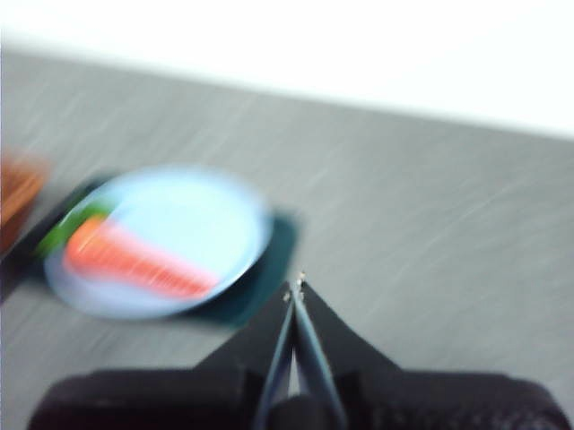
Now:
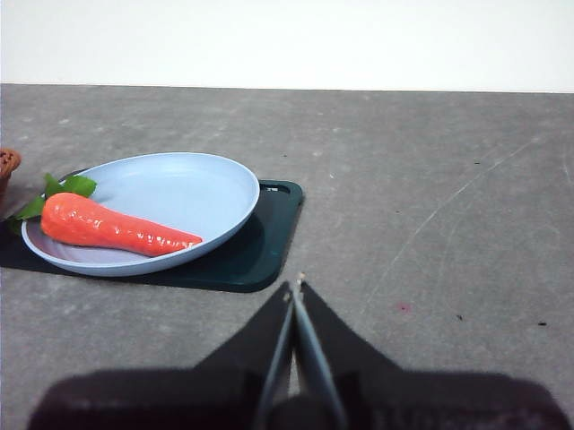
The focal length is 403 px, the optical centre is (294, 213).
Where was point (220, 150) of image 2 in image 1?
[224, 165]
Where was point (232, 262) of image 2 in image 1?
[238, 301]
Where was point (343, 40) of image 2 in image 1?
[349, 49]
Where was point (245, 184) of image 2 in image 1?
[251, 220]
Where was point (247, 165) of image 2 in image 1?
[251, 186]
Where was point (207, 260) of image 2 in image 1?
[216, 298]
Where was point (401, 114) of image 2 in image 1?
[398, 134]
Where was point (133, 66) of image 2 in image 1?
[135, 51]
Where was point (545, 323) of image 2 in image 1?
hidden
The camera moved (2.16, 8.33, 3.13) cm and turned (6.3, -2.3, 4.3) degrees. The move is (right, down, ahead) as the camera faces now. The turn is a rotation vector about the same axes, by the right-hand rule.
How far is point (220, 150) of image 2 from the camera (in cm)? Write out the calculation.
Match in image 1: (224, 165)
Lens distortion: small
With the camera's turn undone = (224, 165) rotated by (-6.3, 2.3, -4.3) degrees = (239, 214)
Disparity in y = 214 − 150 = 64 px
Pixels from centre = 214 − 213 = 1 px
Depth = (focal length × move down − pixels from centre × move ahead) / disparity = (403 × 8.33 − 1 × 3.13) / 64 = (3356.99 − 3.13) / 64 = 3353.86 / 64 = 52.4 cm
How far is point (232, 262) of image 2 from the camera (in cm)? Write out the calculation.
Match in image 1: (238, 301)
Lens distortion: small
With the camera's turn undone = (238, 301) rotated by (-6.3, 2.3, -4.3) degrees = (262, 352)
Disparity in y = 352 − 262 = 90 px
Pixels from centre = 352 − 213 = 139 px
Depth = (focal length × move down − pixels from centre × move ahead) / disparity = (403 × 8.33 − 139 × 3.13) / 90 = (3356.99 − 435.07) / 90 = 2921.92 / 90 = 32.5 cm
